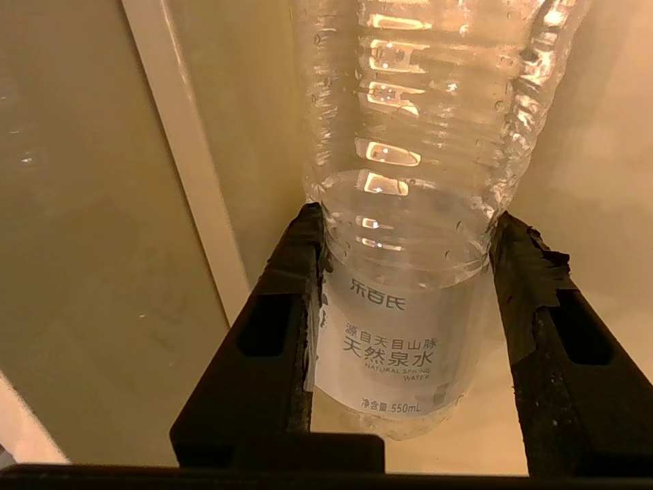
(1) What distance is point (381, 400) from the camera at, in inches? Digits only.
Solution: 5.4
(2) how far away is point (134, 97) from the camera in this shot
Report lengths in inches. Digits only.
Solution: 4.8
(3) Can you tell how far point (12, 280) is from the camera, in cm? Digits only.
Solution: 9.4
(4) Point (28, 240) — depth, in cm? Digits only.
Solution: 9.7
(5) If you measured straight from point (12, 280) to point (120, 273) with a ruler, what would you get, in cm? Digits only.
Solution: 2.9
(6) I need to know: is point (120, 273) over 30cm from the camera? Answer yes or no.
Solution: No.
